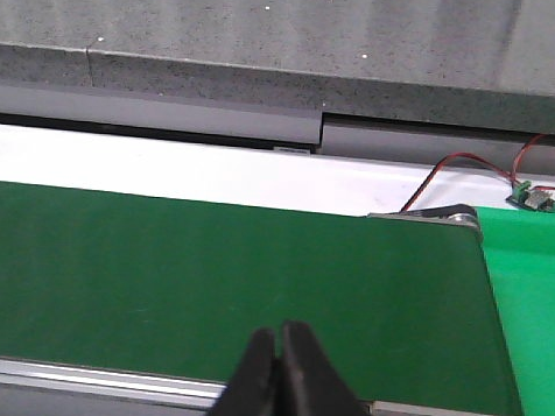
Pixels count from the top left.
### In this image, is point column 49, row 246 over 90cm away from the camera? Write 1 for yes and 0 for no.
0

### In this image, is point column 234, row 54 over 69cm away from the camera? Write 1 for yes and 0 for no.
0

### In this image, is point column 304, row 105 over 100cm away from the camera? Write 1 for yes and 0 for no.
0

